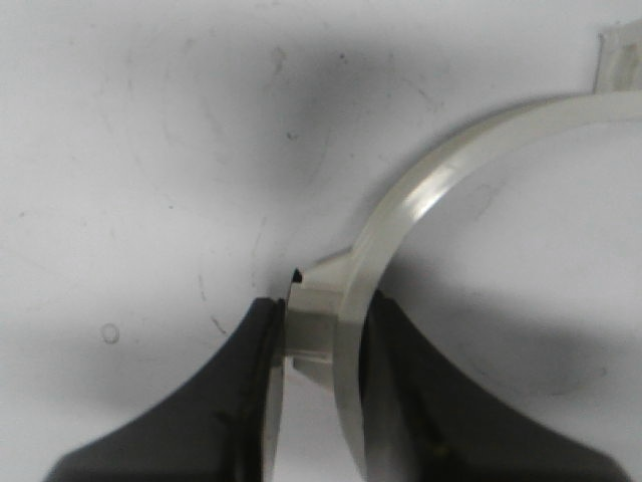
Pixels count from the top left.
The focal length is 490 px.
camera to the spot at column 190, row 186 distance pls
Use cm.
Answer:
Estimated at 12.5 cm.
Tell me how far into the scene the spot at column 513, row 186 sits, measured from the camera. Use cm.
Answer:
Somewhere near 12.4 cm.
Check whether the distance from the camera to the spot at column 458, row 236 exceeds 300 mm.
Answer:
No.
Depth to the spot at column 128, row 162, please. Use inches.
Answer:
Somewhere near 4.9 in.
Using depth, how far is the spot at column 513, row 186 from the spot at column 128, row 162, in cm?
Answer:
I'd say 9.7 cm.
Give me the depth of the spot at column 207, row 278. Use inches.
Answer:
Estimated at 5.1 in.
